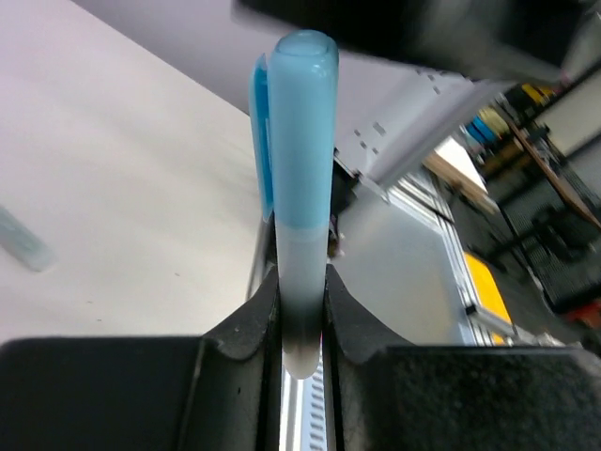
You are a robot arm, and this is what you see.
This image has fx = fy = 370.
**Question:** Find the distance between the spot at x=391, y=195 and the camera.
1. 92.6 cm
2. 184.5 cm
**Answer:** 1

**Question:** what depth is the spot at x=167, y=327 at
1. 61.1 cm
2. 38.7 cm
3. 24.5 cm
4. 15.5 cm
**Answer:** 2

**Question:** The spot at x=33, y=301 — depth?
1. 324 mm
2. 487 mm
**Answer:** 1

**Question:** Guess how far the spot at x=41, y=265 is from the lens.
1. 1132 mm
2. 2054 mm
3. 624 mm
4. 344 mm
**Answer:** 4

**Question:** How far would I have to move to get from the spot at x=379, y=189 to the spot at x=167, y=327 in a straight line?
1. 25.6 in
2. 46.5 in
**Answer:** 1

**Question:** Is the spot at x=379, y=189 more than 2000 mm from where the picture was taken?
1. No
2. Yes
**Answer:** 1

